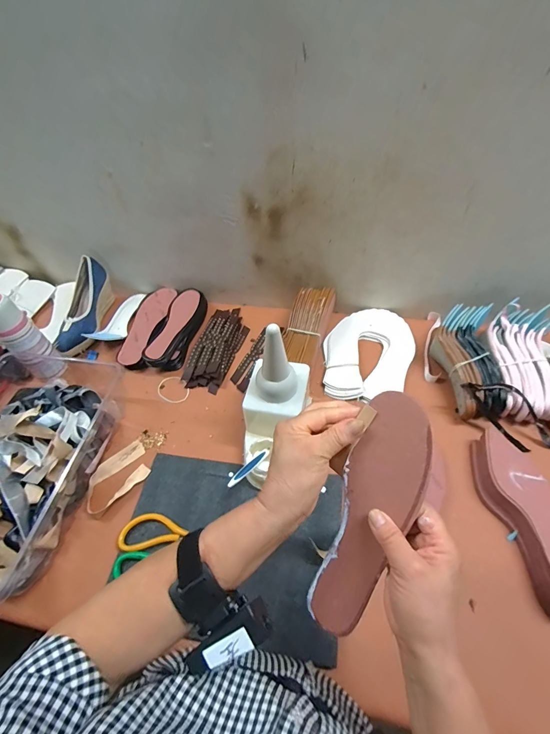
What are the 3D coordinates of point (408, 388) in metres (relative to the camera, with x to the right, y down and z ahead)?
(0.266, 0.043, 0.672)

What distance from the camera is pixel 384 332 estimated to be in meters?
0.75

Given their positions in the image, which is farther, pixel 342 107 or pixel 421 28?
pixel 342 107

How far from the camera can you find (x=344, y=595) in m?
0.32

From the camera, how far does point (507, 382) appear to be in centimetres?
60.7

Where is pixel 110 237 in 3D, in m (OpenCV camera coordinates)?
(-0.375, -0.296, 0.768)

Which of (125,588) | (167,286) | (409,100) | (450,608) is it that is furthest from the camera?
(167,286)

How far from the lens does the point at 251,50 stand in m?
0.48

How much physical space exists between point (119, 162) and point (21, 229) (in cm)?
30.5

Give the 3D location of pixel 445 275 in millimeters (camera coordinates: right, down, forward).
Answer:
(360, -194, 712)

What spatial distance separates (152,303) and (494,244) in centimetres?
74.5

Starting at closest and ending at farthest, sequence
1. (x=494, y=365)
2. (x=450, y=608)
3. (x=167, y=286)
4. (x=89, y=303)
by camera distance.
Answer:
(x=450, y=608) → (x=494, y=365) → (x=89, y=303) → (x=167, y=286)

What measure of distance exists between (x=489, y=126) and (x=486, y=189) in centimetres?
9.5

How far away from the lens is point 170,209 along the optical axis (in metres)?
0.72

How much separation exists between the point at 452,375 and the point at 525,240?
0.28 meters

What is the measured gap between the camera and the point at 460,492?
54.8cm

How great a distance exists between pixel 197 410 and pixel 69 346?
13.23 inches

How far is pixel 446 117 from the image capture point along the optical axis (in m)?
0.50

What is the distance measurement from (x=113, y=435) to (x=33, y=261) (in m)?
0.55

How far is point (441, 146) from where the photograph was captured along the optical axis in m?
0.53

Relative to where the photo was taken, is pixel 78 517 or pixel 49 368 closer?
pixel 78 517

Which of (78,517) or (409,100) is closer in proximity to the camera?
(409,100)

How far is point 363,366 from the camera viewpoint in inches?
27.67
